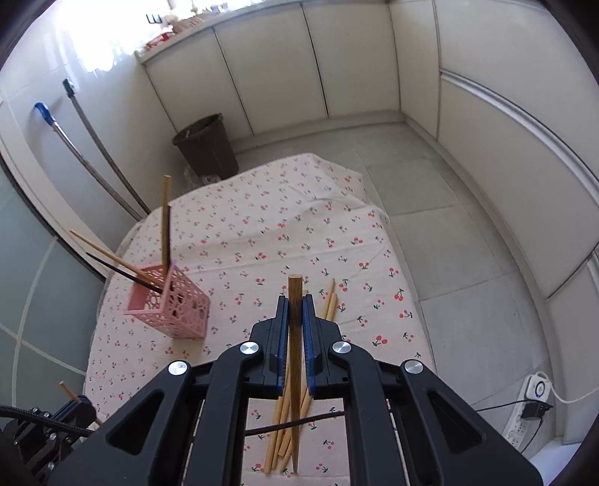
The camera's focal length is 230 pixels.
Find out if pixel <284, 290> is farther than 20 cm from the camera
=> yep
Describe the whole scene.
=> A black gripper is working over a table covered with a pale cloth printed with small red and pink motifs, where thin sticks and a pink holder can be seen. Around the table are a grey tiled floor, light-coloured cabinets and a dark bin. Two long poles lean against the wall on the left, and a white power strip is at the lower right.
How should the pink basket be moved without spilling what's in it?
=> Keep it upright and lift it gently so the sticks inside don't tip out.
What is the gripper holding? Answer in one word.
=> Chopstick
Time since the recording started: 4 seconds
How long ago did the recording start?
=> 4 seconds ago
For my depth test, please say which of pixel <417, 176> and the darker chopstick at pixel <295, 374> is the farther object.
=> It's pixel <417, 176>.
